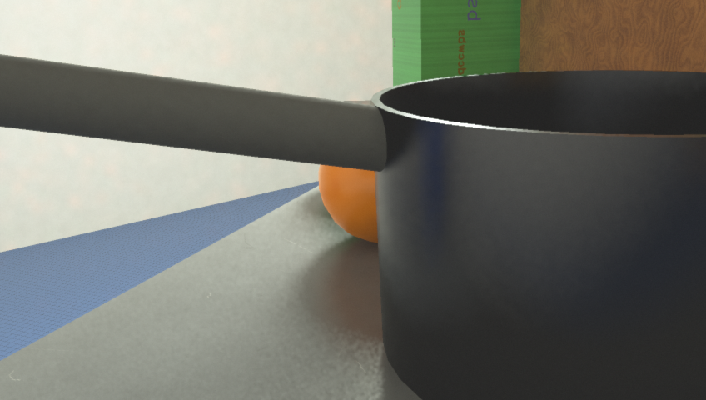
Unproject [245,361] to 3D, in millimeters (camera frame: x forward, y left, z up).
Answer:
(266, 41, -61)

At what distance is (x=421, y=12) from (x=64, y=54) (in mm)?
2888

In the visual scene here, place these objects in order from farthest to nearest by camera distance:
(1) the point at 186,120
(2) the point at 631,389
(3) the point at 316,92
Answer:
(3) the point at 316,92 > (1) the point at 186,120 > (2) the point at 631,389

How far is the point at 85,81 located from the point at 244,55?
3504 millimetres

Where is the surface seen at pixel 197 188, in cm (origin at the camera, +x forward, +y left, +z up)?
(358.3, 78.8, 5.7)

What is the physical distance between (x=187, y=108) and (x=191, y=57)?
3.360m

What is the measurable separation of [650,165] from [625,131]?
16.6 centimetres

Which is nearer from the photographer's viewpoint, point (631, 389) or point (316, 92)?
point (631, 389)

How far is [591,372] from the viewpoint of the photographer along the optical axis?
7.59 inches

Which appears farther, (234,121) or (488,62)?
(488,62)

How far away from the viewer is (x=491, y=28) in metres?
0.530

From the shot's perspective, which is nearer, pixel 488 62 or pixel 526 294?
pixel 526 294

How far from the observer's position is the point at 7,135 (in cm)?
295.8

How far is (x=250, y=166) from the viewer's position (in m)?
3.760

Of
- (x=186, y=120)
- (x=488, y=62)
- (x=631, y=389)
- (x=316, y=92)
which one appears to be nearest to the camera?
(x=631, y=389)

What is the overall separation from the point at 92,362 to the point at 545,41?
1.202 feet

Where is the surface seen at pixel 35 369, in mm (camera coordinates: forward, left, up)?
(264, 119, -63)

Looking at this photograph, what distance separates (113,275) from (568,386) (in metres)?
2.720

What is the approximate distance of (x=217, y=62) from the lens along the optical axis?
3.522 metres

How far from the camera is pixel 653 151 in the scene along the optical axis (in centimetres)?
17.2

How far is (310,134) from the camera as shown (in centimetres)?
22.5

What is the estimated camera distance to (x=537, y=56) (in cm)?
50.7

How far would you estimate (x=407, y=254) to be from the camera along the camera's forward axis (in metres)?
0.228
